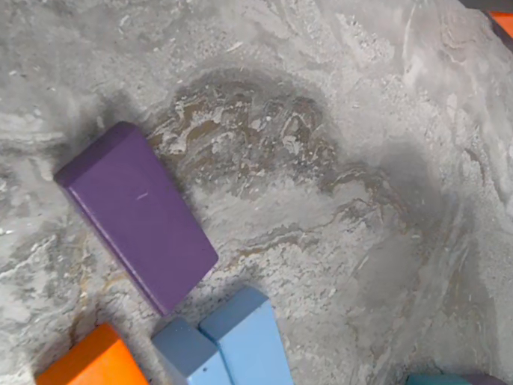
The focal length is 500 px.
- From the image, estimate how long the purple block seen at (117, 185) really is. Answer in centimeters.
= 6.1
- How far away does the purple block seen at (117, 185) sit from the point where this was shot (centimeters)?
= 15.9
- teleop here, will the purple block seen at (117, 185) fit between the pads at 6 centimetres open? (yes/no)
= Yes.
